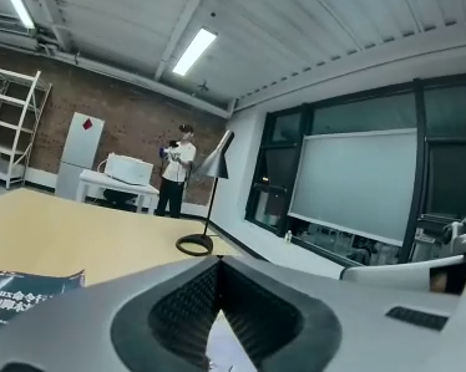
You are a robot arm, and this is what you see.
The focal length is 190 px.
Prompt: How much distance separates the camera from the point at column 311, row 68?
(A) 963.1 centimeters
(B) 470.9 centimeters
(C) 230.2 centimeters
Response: C

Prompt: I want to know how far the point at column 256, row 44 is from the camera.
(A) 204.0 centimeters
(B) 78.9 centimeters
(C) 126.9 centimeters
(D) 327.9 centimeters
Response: A

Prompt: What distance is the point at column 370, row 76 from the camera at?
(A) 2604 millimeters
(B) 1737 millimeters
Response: B

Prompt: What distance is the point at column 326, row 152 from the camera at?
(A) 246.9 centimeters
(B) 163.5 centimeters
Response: A

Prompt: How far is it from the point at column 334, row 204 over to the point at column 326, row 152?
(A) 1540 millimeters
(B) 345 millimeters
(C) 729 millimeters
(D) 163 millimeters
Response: C

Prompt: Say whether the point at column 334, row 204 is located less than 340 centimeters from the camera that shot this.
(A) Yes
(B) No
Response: A

